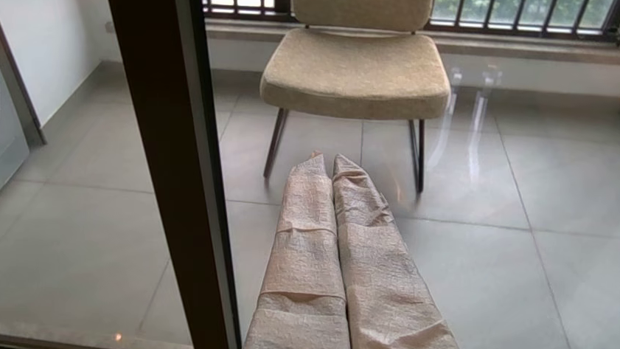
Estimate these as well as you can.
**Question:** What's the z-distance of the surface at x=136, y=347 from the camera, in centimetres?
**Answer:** Roughly 119.1cm.

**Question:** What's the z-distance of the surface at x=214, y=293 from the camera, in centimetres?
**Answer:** Roughly 91.8cm.

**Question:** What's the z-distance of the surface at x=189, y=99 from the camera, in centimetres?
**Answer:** Roughly 65.5cm.

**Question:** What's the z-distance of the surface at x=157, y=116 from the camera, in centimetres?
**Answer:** Roughly 67.7cm.

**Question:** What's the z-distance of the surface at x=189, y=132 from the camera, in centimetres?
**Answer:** Roughly 68.8cm.

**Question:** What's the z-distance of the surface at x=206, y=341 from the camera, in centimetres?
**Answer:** Roughly 103.4cm.

